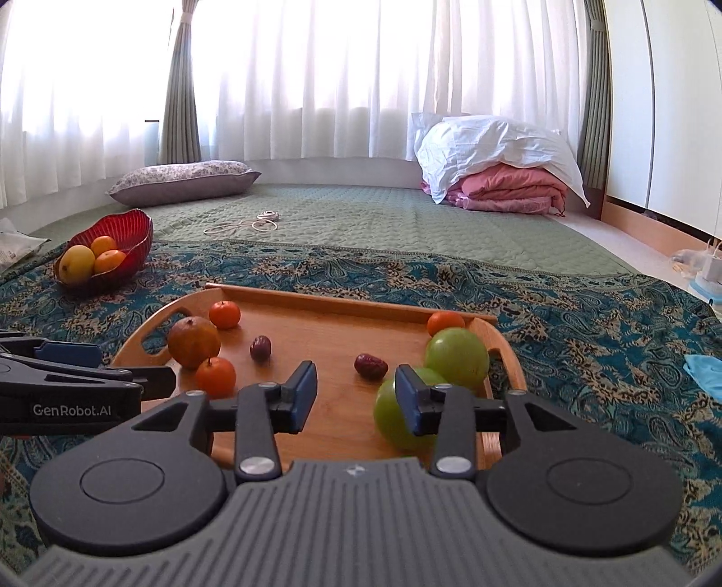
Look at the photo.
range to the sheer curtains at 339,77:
145 cm
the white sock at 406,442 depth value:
white sock not visible
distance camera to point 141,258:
49 cm
